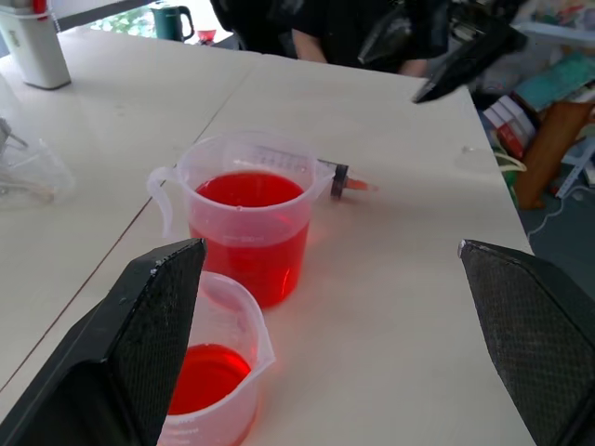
1. If I'm looking through this camera, how far away is the point at [523, 244]? Round it.
The point at [523, 244] is at a depth of 37 cm.
2. closest to cam between the point at [520, 393] and the point at [201, 210]?
Checking the point at [520, 393] against the point at [201, 210], the one with less depth is the point at [520, 393].
3. Please tell me the depth of the point at [244, 270] as seen from the camera. Round it.
The point at [244, 270] sits 25 cm from the camera.
4. How far away from the viewer does the point at [33, 52] sit? Round it.
The point at [33, 52] lies at roughly 48 cm from the camera.
5. Depth reading at the point at [222, 110]? Round it.
The point at [222, 110] sits 52 cm from the camera.
6. How far back from the lens is the point at [240, 156]? Round it.
The estimated depth of the point at [240, 156] from the camera is 29 cm.
7. Tell me how far it is between the point at [222, 110] and the point at [201, 210]. Round it.
distance from the point at [222, 110] to the point at [201, 210] is roughly 33 cm
